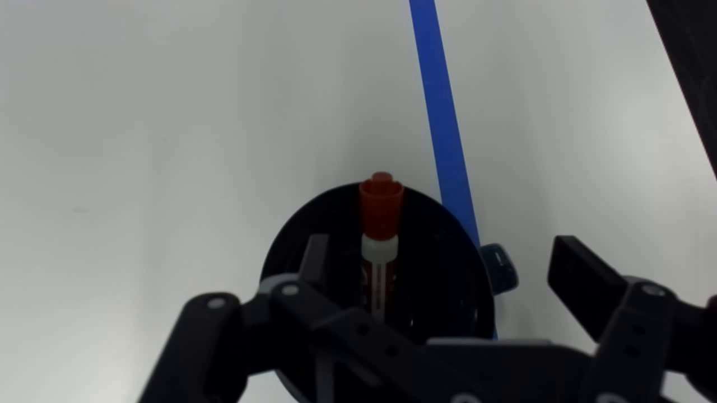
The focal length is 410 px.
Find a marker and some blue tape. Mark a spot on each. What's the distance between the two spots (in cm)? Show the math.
Marker: pixel (379, 189), depth ≈ 17.3 cm
Blue tape: pixel (454, 186), depth ≈ 30.1 cm
Difference across the image ≈ 6.1 cm
Depth difference = 30.1 - 17.3 = 12.8 cm
Distance = sqrt(difference across the image^2 + depth difference^2) = sqrt(6.1^2 + 12.8^2) = 14.2 cm
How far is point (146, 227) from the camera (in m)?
0.25
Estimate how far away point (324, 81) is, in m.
0.31
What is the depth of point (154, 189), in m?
0.26
